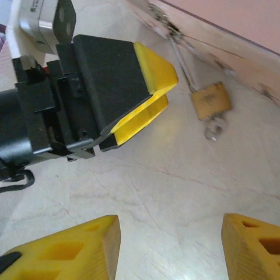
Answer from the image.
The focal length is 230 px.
Input: To get my fingers lined up with the key at (214, 127), which way and how far do I move sideways?
[A] right: 41mm
[B] left: 41mm
Output: [A]
Input: would 200mm of forward travel leave the gripper short of the key at (214, 127)
[A] No
[B] Yes
Output: [A]
